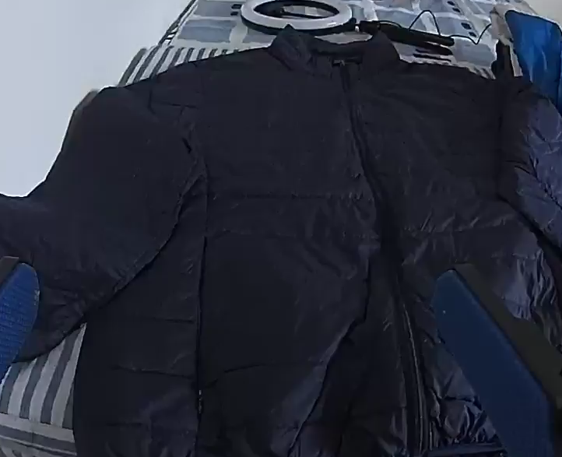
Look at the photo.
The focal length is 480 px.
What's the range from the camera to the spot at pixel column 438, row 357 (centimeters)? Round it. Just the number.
39
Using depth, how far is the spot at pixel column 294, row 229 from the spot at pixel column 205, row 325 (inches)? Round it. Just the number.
6
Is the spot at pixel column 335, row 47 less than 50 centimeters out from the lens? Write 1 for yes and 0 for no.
0
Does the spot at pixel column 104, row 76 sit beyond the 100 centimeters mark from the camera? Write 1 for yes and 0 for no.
0
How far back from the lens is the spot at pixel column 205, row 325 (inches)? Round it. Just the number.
17
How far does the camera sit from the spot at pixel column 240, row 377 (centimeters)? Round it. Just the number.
40
